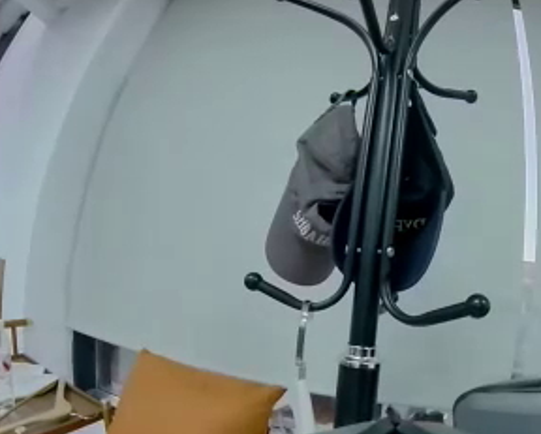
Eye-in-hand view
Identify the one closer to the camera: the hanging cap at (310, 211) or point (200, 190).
The hanging cap at (310, 211), by the look of it.
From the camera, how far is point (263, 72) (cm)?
Roughly 113 centimeters.
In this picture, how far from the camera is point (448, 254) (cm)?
Point (448, 254) sits about 66 centimeters away.
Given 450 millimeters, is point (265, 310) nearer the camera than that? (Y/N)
N
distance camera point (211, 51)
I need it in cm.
Point (211, 51) sits about 130 centimeters away.
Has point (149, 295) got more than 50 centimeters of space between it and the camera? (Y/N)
Y
